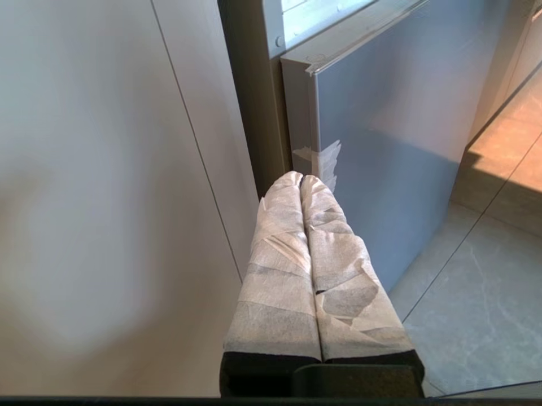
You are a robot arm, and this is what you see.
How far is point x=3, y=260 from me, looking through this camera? In this image, the depth of point x=3, y=260 is roughly 276mm.
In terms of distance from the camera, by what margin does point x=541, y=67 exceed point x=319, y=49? The additional distance from the camera to point x=541, y=67, beyond point x=319, y=49, is 1354mm.
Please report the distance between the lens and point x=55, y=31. In camera coordinates, point x=55, y=31 has a depth of 244mm.
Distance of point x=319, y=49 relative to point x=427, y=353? The estimated distance from point x=319, y=49 to point x=427, y=353 is 819mm.
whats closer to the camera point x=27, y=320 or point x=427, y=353 Between point x=27, y=320 and point x=427, y=353, the lens is nearest to point x=27, y=320.
